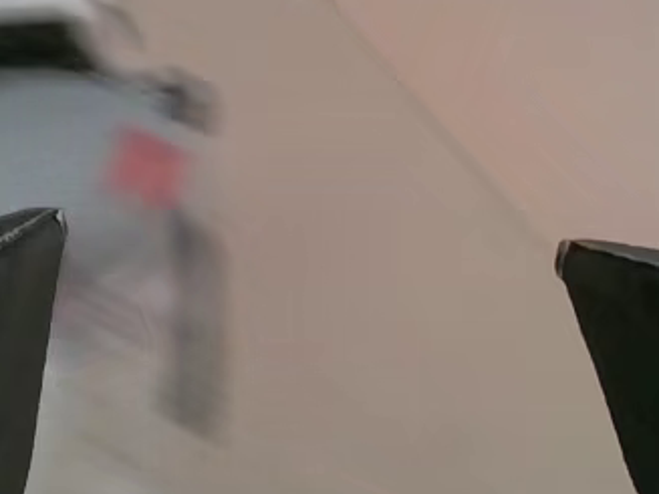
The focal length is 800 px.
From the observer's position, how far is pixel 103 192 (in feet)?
0.40

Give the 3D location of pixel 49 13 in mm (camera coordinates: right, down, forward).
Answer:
(-63, -53, 172)

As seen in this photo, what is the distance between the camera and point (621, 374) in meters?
0.09

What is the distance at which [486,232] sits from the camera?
0.42m

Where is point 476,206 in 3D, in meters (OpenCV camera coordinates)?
(0.079, -0.022, 0.441)

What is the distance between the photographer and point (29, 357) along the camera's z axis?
0.283ft

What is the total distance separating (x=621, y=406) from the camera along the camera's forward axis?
9.2cm

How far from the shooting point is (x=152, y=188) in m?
0.12

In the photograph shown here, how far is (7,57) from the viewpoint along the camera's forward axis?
0.544ft

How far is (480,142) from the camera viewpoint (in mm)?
490

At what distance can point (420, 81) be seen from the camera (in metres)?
0.54

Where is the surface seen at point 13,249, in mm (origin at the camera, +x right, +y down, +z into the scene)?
(-33, 0, 81)
